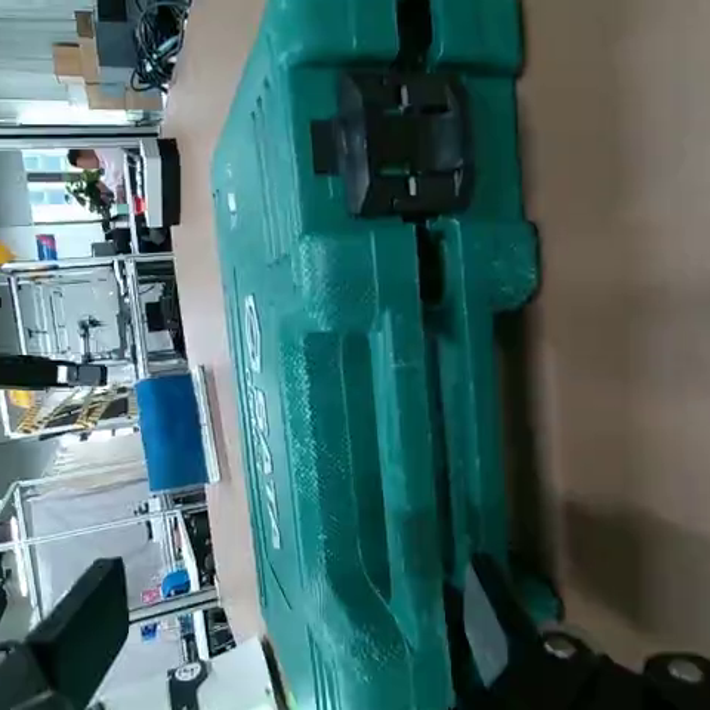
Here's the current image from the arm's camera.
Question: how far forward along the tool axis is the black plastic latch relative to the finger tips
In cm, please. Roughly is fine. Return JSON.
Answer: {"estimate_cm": 4}

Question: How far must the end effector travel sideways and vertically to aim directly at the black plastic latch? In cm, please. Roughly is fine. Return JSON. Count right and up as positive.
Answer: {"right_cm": 3, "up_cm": 12}

